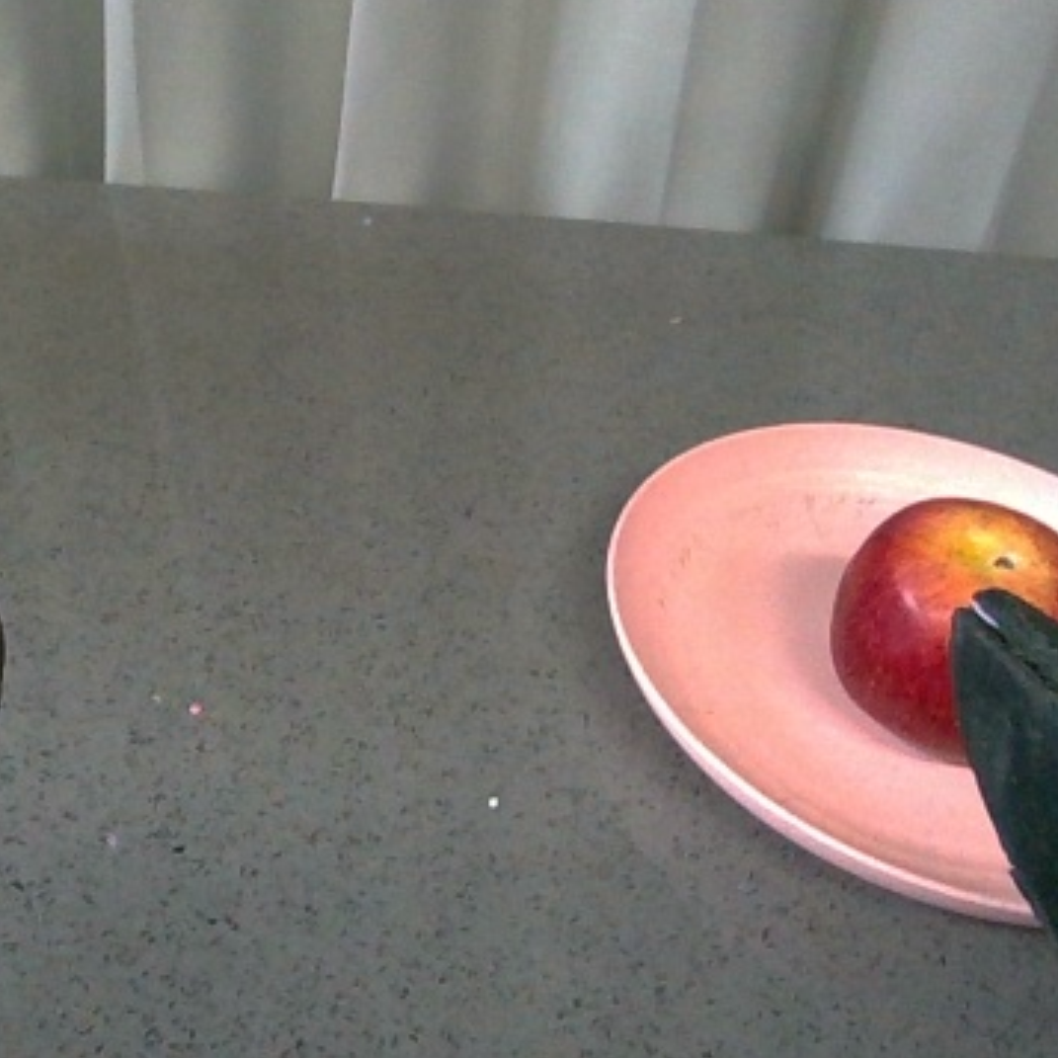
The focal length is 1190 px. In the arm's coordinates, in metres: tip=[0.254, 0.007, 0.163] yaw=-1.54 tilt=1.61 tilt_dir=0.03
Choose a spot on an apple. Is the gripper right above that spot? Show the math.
Apple: at (923, 611)
Going straight down, the gripper lands: below the picture
Offset right in the picture ≈ 0.171 m
Offset up in the picture ≈ 0.205 m
Picture right, in the arm's axes = (cos(yaw), sin(yaw)) = (cos(-1.54), sin(-1.54)) = (0.031, -1.000)
Picture up, in the arm's axes = (-sin(yaw), cos(yaw)) = (1.000, 0.031)
Move = offset right × picture right + offset up × picture up = 0.171 × (0.031, -1.000) + 0.205 × (1.000, 0.031) = (0.210, -0.165) m
Target = tip + move = (0.254, 0.007) + (0.210, -0.165) = (0.464, -0.158) m
Length of the move = √(0.210² + (-0.165)²) = 0.267 m
Lined up (within 0.02 m)? 0.267 ≥ 0.02, so no
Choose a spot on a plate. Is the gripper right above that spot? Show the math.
Plate: at (733, 594)
Going straight down, the gripper lands: below the picture
Offset right in the picture ≈ 0.143 m
Offset up in the picture ≈ 0.278 m
Picture right, in the arm's axes = (cos(yaw), sin(yaw)) = (cos(-1.54), sin(-1.54)) = (0.031, -1.000)
Picture up, in the arm's axes = (-sin(yaw), cos(yaw)) = (1.000, 0.031)
Move = offset right × picture right + offset up × picture up = 0.143 × (0.031, -1.000) + 0.278 × (1.000, 0.031) = (0.282, -0.134) m
Target = tip + move = (0.254, 0.007) + (0.282, -0.134) = (0.536, -0.127) m
Length of the move = √(0.282² + (-0.134)²) = 0.312 m
Lined up (within 0.02 m)? 0.312 ≥ 0.02, so no
